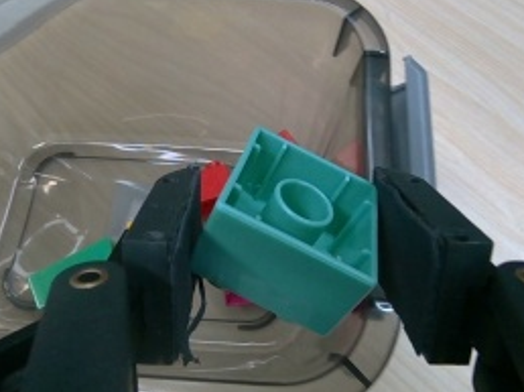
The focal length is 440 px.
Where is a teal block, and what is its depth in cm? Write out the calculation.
Location: (289, 228)
Edge pixels: (263, 307), (336, 164)
Size in pixels = sqrt((336 - 263)^2 + (307 - 164)^2) = 161 px
True size ≈ 3.5 cm
Depth = focal length * true size / size in pixels = 440 * 3.5 / 161 = 9.6 cm
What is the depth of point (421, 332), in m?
0.077
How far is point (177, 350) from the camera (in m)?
0.078
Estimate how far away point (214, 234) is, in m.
0.087
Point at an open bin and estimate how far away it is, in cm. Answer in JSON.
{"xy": [74, 51], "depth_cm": 23.2}
